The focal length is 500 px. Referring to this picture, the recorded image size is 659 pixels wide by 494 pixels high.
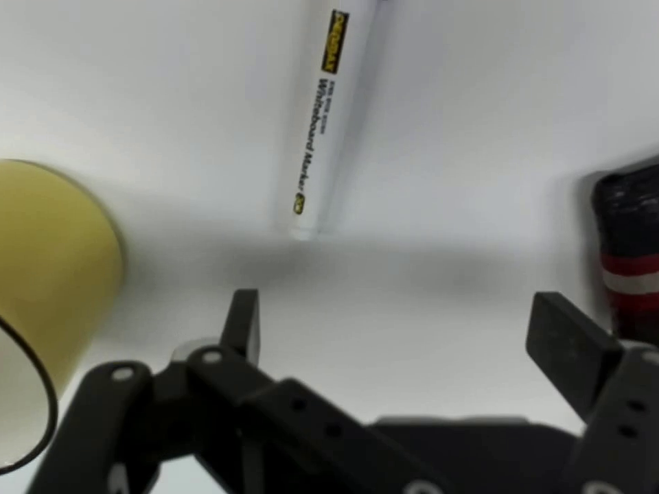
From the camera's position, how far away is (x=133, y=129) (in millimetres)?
194

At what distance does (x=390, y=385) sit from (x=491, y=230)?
10.2 cm

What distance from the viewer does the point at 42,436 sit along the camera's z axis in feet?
0.52

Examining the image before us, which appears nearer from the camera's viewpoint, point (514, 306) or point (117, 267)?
point (117, 267)

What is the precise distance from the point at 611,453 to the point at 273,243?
162mm

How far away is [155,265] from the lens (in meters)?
0.23

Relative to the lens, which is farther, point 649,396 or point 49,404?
point 49,404

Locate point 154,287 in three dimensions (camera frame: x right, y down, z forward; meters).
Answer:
(-0.082, 0.019, 0.233)

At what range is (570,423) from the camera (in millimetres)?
288

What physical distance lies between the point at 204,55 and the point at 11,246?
9.3 centimetres

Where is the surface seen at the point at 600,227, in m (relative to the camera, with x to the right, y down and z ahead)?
(0.109, -0.008, 0.210)

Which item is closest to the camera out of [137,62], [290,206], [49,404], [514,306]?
[49,404]

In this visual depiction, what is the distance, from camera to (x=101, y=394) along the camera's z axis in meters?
0.10

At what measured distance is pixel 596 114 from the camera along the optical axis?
19.6cm

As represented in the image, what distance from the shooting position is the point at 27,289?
6.04 inches

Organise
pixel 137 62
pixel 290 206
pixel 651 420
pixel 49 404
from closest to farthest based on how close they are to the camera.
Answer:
pixel 651 420 → pixel 49 404 → pixel 137 62 → pixel 290 206

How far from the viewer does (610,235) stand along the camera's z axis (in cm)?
20.9

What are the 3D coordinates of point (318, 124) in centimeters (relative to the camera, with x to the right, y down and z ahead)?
(-0.4, -4.5, 18.5)

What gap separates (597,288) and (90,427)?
0.22 meters

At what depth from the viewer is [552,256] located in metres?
0.23

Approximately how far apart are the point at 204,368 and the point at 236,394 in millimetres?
14

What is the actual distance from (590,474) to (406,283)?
16.2 cm
